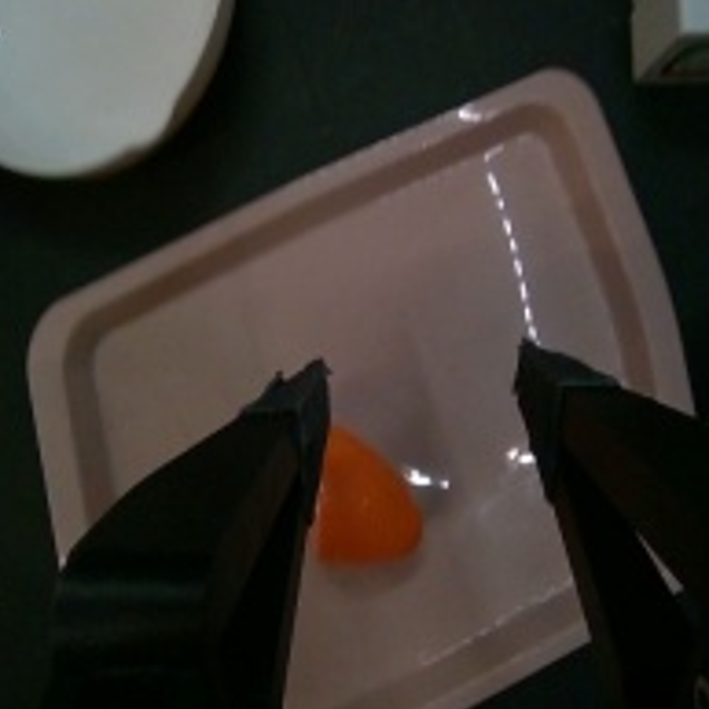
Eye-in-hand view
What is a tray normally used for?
Holding or carrying items
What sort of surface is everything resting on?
A dark, nearly black surface
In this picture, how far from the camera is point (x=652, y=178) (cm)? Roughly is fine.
Estimated at 21 centimetres.
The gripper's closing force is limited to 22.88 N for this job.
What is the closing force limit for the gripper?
22.88 N
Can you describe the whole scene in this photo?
Two black gripper fingers reach over a pale pink rectangular tray with rounded corners, which holds a single bright orange object. Part of a white rounded item shows at the top left, and a corner of a pale boxy item shows at the top right. The picture is dim and slightly blurry, with bright reflections on the tray.
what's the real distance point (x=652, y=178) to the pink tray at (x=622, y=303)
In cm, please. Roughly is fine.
approx 4 centimetres
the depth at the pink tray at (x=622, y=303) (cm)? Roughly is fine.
I'd say 20 centimetres.
